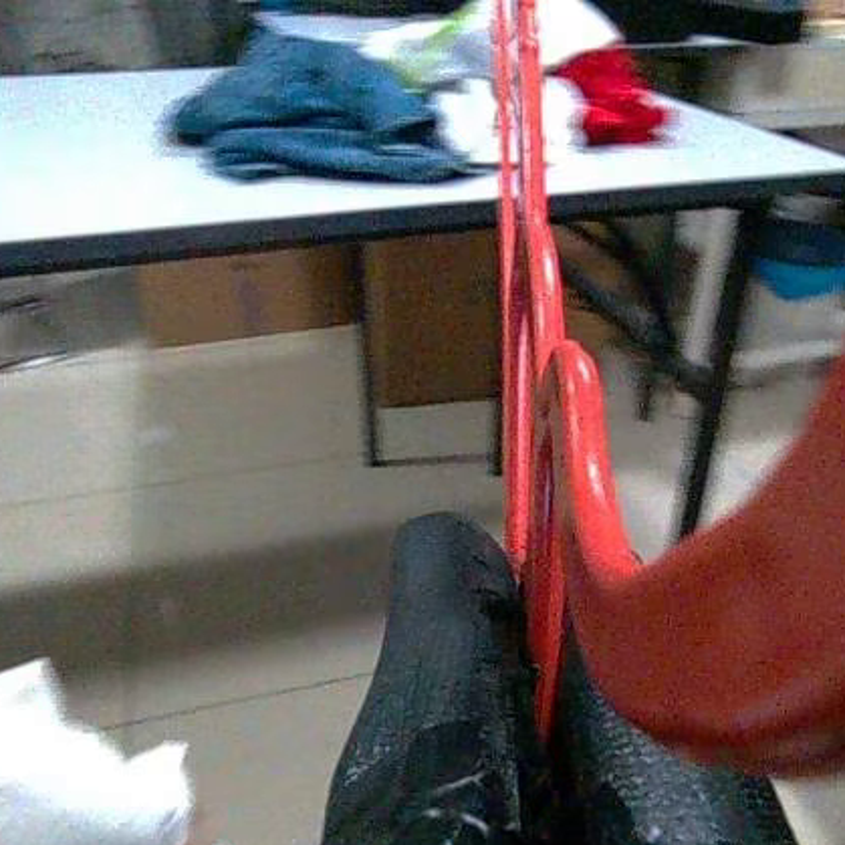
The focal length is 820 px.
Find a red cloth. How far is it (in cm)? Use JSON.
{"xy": [622, 115], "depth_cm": 68.0}
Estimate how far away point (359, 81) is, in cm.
66.0
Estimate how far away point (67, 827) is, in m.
0.332
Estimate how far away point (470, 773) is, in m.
0.061
